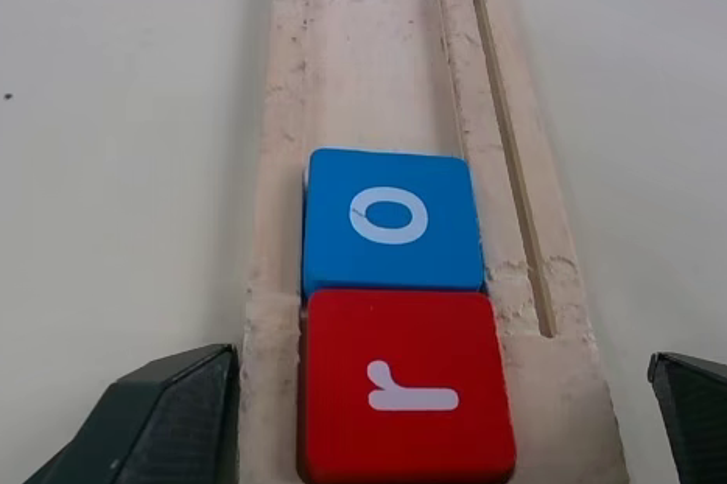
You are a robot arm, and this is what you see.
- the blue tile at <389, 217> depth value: 104mm.
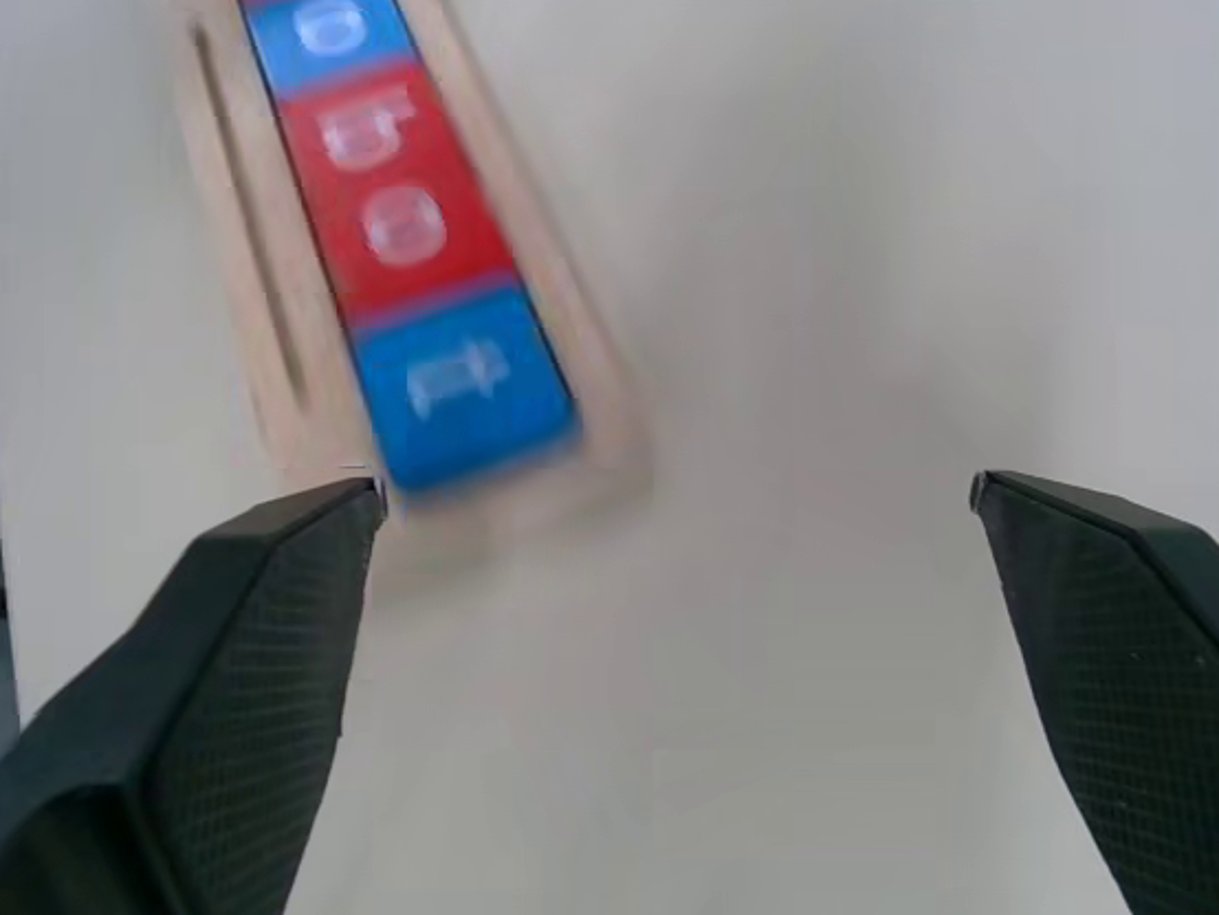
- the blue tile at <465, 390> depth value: 149mm.
